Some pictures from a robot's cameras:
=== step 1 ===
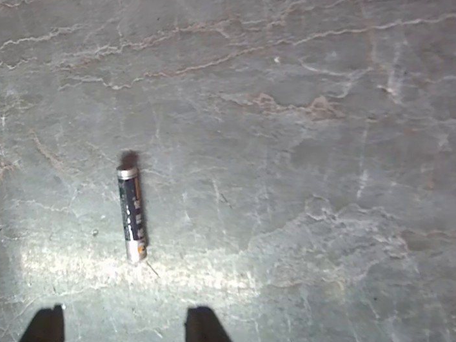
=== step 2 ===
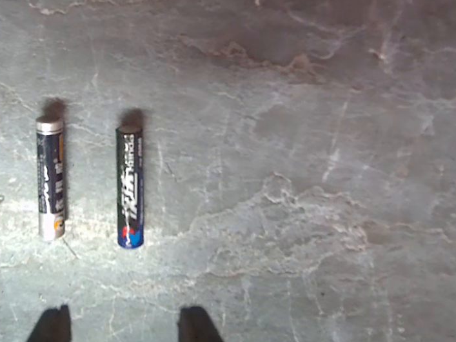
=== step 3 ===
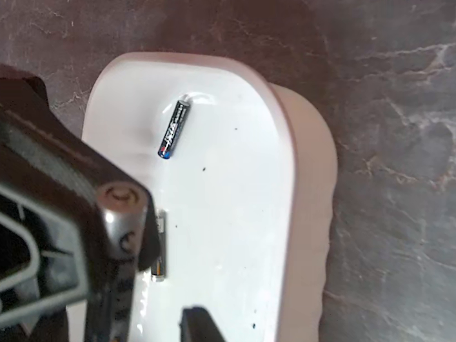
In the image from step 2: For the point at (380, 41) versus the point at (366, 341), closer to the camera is the point at (380, 41).
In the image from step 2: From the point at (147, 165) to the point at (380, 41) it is 3.6 inches.
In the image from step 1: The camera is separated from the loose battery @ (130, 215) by 8.1 inches.
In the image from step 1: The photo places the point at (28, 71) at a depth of 7.5 inches.
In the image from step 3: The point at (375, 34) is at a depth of 9.4 inches.
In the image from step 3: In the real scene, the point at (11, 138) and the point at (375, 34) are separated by 7.6 inches, point to point.
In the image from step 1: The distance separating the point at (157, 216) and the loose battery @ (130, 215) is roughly 0.6 inches.
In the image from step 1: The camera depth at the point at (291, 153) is 8.3 inches.
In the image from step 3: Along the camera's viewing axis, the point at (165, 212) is 13.2 inches out.
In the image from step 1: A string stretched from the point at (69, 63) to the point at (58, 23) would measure 0.7 inches.
